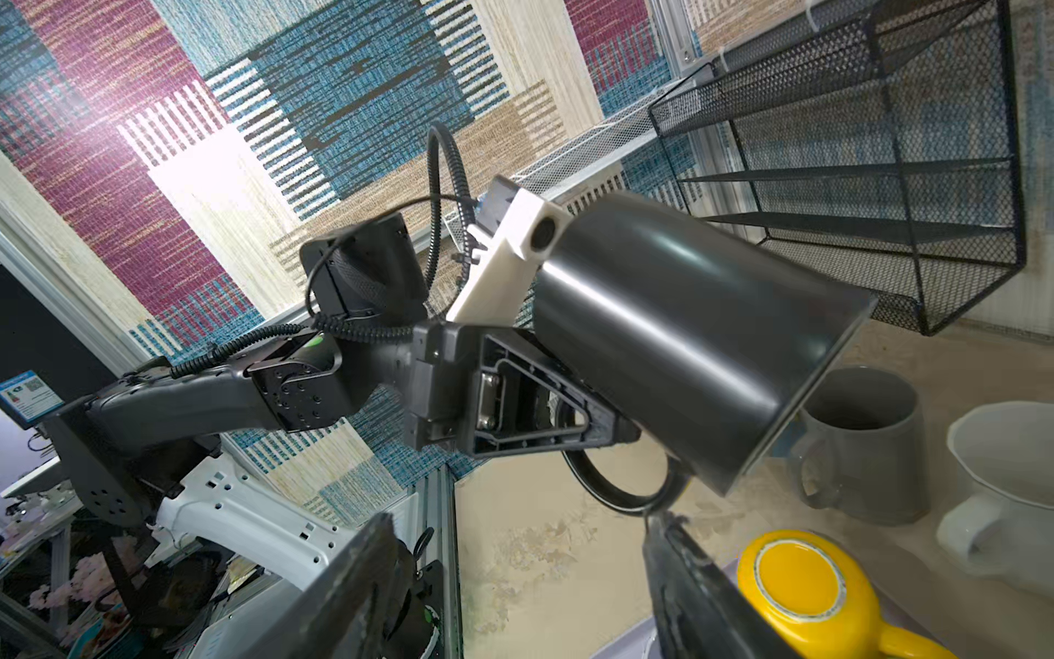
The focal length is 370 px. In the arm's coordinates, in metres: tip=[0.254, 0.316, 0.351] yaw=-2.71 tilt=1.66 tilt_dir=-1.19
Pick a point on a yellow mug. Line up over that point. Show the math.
Yellow mug: at (807, 586)
Where the gripper would land: below the image
Error right in the image ≈ 0.100 m
Error up in the image ≈ 0.100 m
Image right, in the arm's axes = (cos(yaw), sin(yaw)) = (cos(-2.71), sin(-2.71)) = (-0.908, -0.418)
Image up, in the arm's axes = (-sin(yaw), cos(yaw)) = (0.418, -0.908)
Move = error right × image right + error up × image up = 0.100 × (-0.908, -0.418) + 0.100 × (0.418, -0.908) = (-0.049, -0.133) m
New position = tip + move = (0.254, 0.316) + (-0.049, -0.133) = (0.205, 0.183) m
Distance to move = √((-0.049)² + (-0.133)²) = 0.142 m
Lined up before the move (within 0.02 m)? 0.142 ≥ 0.02, so no
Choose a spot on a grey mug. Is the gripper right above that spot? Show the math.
Grey mug: at (862, 413)
Where the gripper would land: below the image
Error right in the image ≈ 0.239 m
Error up in the image ≈ 0.225 m
Image right, in the arm's axes = (cos(yaw), sin(yaw)) = (cos(-2.71), sin(-2.71)) = (-0.908, -0.418)
Image up, in the arm's axes = (-sin(yaw), cos(yaw)) = (0.418, -0.908)
Move = error right × image right + error up × image up = 0.239 × (-0.908, -0.418) + 0.225 × (0.418, -0.908) = (-0.123, -0.304) m
New position = tip + move = (0.254, 0.316) + (-0.123, -0.304) = (0.131, 0.012) m
Distance to move = √((-0.123)² + (-0.304)²) = 0.328 m
Lined up (within 0.02 m)? 0.328 ≥ 0.02, so no
